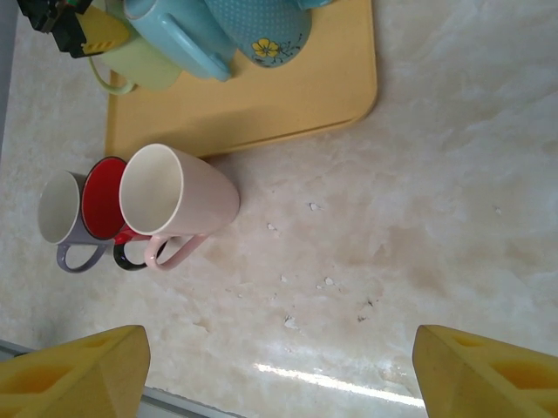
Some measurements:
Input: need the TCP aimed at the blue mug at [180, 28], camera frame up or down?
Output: Up
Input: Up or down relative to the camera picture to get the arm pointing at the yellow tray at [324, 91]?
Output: Up
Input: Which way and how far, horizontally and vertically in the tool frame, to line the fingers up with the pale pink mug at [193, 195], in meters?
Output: Left 0.074m, down 0.042m
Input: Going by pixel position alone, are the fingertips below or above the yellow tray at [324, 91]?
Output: Below
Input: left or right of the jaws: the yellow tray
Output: Right
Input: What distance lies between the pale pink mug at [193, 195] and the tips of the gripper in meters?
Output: Around 0.220m
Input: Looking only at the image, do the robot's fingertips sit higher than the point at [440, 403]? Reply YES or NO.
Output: YES
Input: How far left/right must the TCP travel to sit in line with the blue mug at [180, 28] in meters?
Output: Left 0.097m
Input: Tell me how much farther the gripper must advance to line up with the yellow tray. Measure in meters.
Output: Around 0.291m
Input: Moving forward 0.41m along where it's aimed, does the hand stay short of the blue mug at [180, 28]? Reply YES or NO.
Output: NO
